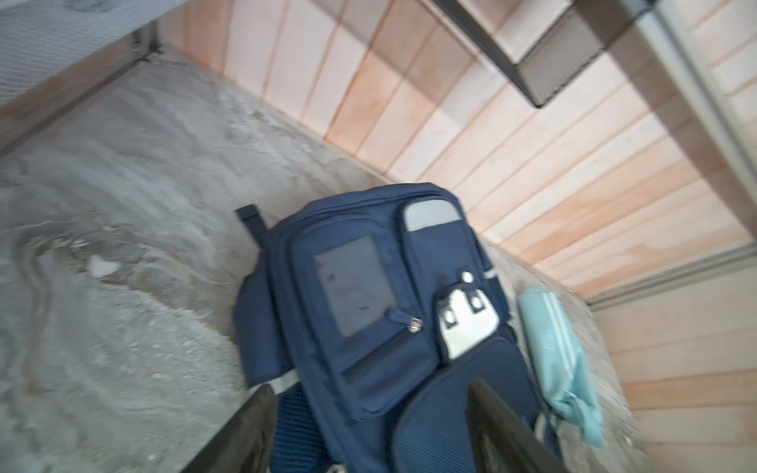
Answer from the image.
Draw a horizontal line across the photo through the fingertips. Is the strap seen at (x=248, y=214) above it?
Yes.
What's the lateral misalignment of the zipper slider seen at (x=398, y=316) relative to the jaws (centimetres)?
To be in line with the zipper slider seen at (x=398, y=316), the fingertips should slide 3.0 centimetres to the right.
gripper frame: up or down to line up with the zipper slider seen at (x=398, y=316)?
To aim directly at the zipper slider seen at (x=398, y=316), the end effector must shift, in its own frame, down.
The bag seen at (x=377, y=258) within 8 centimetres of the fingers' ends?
no
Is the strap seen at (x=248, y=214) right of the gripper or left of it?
Aligning the TCP with the strap seen at (x=248, y=214) requires a shift to the left.
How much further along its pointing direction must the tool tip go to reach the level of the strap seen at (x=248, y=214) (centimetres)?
The approach depth from the fingertips to the strap seen at (x=248, y=214) is about 25.1 centimetres.
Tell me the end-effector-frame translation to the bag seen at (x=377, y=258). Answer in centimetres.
Measured from the fingertips in gripper coordinates, the bag seen at (x=377, y=258) lies 1.0 centimetres to the right, 5.6 centimetres down and 19.1 centimetres forward.
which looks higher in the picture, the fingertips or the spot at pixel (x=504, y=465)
The fingertips are higher in the picture.
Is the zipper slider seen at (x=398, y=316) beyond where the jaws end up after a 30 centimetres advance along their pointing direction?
no
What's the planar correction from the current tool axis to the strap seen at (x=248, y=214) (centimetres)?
Aligning the claw with the strap seen at (x=248, y=214) in the end effector's frame takes 14.9 centimetres to the left and 3.0 centimetres down.
